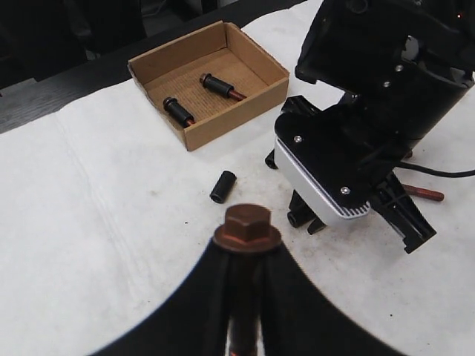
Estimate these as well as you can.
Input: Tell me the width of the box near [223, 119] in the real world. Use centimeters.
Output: 16.4 centimeters
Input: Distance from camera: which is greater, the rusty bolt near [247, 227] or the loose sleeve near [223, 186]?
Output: the loose sleeve
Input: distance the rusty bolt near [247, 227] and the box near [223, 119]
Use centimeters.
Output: 33.5 centimeters
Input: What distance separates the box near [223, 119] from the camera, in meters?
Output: 0.433 meters
